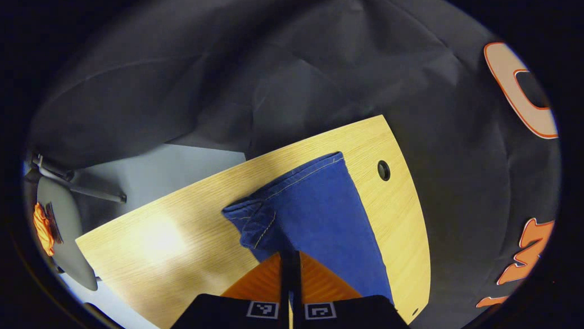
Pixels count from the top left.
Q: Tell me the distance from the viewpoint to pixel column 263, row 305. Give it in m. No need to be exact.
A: It's about 0.06 m away.
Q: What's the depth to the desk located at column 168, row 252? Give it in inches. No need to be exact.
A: About 7 in.
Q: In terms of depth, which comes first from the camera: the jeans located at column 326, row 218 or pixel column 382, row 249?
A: Looks like the jeans located at column 326, row 218.
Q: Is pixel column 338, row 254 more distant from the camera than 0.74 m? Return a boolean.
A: False
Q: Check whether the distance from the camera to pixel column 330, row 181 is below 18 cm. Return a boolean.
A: False
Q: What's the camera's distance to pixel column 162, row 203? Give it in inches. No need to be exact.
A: 8 in or so.
